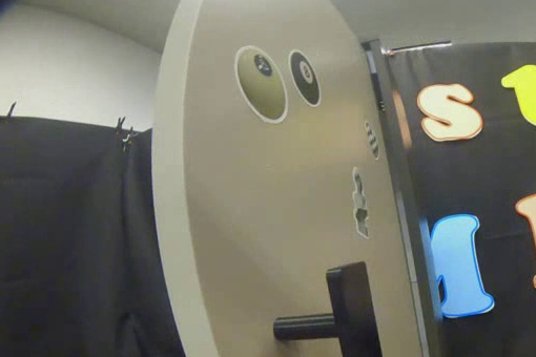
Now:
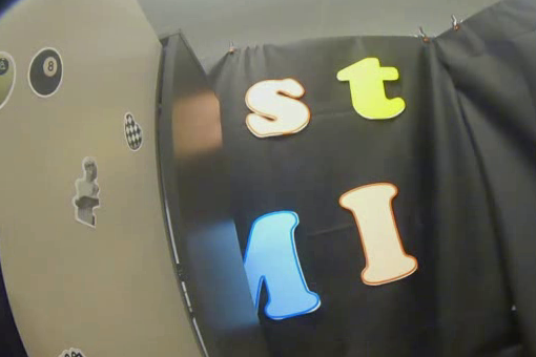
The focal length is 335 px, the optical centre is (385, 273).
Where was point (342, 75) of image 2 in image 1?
[506, 81]
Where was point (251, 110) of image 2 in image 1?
[425, 114]
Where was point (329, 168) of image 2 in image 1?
[504, 174]
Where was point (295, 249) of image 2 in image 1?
[475, 251]
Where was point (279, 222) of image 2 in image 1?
[460, 224]
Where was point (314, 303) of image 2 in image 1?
[488, 305]
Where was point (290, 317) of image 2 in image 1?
[464, 316]
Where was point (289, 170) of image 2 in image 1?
[468, 175]
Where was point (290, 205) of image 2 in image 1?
[471, 209]
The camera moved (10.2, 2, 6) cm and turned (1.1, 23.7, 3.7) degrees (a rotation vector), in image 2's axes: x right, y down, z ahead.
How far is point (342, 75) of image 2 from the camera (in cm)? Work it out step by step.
Same point in image 1: (506, 81)
Lens distortion: too large to triangulate
Depth ~ 88.7 cm
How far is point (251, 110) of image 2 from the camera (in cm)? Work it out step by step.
Same point in image 1: (425, 114)
Lens distortion: too large to triangulate
Depth ~ 79.0 cm
